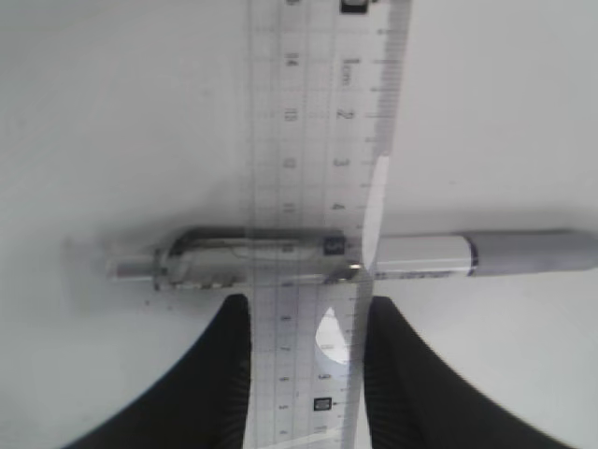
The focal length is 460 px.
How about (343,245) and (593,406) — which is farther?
(593,406)

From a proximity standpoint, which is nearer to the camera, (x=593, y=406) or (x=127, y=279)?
(x=127, y=279)

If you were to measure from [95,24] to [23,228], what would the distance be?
0.05 m

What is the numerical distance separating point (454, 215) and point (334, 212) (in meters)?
0.04

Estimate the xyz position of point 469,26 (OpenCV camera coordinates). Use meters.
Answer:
(0.039, -0.042, 0.106)

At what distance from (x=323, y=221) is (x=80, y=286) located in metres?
0.06

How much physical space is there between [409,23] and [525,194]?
0.189 ft

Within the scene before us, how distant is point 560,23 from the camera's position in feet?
0.36

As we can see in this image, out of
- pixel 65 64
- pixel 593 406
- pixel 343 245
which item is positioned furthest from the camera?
pixel 593 406

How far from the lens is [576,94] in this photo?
11.7cm

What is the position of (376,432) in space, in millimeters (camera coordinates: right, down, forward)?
(15, 44, 91)

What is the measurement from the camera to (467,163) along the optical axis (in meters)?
0.12

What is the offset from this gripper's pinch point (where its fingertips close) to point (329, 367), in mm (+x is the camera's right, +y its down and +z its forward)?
(6, 13, 12)

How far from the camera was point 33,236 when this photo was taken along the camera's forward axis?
110mm

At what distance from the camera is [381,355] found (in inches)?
3.53

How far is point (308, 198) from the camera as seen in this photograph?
4.46 inches

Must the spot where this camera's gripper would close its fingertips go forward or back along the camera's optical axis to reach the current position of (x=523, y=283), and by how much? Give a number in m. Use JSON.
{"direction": "forward", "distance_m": 0.019}

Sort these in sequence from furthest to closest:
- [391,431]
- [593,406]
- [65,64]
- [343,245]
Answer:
1. [593,406]
2. [343,245]
3. [65,64]
4. [391,431]

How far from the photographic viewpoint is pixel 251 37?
9.8cm

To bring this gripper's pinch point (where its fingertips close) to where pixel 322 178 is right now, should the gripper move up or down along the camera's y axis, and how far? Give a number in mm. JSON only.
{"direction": "up", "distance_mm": 39}

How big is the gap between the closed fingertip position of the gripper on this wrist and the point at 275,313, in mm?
10

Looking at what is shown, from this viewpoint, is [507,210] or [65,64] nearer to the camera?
[65,64]

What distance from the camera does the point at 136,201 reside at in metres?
0.11

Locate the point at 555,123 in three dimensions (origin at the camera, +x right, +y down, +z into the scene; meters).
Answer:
(0.066, -0.022, 0.120)

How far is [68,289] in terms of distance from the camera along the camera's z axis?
11.7cm

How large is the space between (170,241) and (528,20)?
10.0cm
